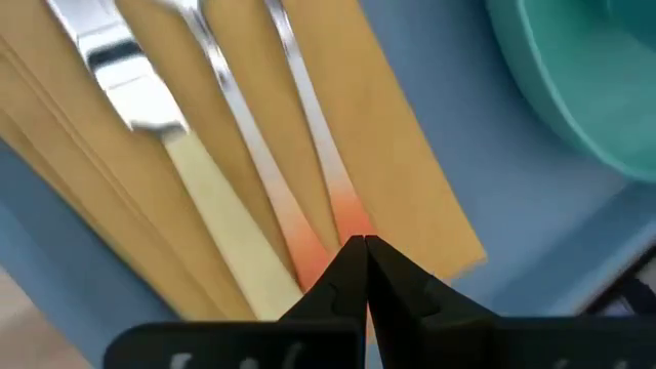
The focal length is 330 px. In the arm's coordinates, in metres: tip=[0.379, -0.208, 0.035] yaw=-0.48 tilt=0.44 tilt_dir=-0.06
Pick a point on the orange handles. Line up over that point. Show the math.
Orange handles: at (343, 216)
Spot straight below the gripper: (327, 223)
Error right in the image ≈ 0.006 m
Error up in the image ≈ 0.003 m
Image right, in the arm's axes = (cos(yaw), sin(yaw)) = (cos(-0.48), sin(-0.48)) = (0.887, -0.462)
Image up, in the arm's axes = (-sin(yaw), cos(yaw)) = (0.462, 0.887)
Move = error right · image right + error up · image up = 0.006 · (0.887, -0.462) + 0.003 · (0.462, 0.887) = (0.007, 0.000) m
Target = tip + move = (0.379, -0.208) + (0.007, 0.000) = (0.386, -0.208) m
Distance to move = √(0.007² + 0.000²) = 0.007 m
Lined up already (within 0.02 m)? 0.007 < 0.02, so yes
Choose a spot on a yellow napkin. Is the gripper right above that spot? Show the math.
Yellow napkin: at (400, 134)
Spot straight below the gripper: (327, 223)
Error right in the image ≈ 0.034 m
Error up in the image ≈ 0.036 m
Image right, in the arm's axes = (cos(yaw), sin(yaw)) = (cos(-0.48), sin(-0.48)) = (0.887, -0.462)
Image up, in the arm's axes = (-sin(yaw), cos(yaw)) = (0.462, 0.887)
Move = error right · image right + error up · image up = 0.034 · (0.887, -0.462) + 0.036 · (0.462, 0.887) = (0.047, 0.016) m
Target = tip + move = (0.379, -0.208) + (0.047, 0.016) = (0.426, -0.192) m
Distance to move = √(0.047² + 0.016²) = 0.050 m
Lined up (within 0.02 m)? 0.050 ≥ 0.02, so no
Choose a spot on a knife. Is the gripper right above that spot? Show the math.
Knife: at (134, 82)
Spot straight below the gripper: (327, 223)
Error right in the image ≈ -0.065 m
Error up in the image ≈ 0.053 m
Image right, in the arm's axes = (cos(yaw), sin(yaw)) = (cos(-0.48), sin(-0.48)) = (0.887, -0.462)
Image up, in the arm's axes = (-sin(yaw), cos(yaw)) = (0.462, 0.887)
Move = error right · image right + error up · image up = -0.065 · (0.887, -0.462) + 0.053 · (0.462, 0.887) = (-0.033, 0.077) m
Target = tip + move = (0.379, -0.208) + (-0.033, 0.077) = (0.346, -0.131) m
Distance to move = √((-0.033)² + 0.077²) = 0.084 m
Lined up (within 0.02 m)? 0.084 ≥ 0.02, so no
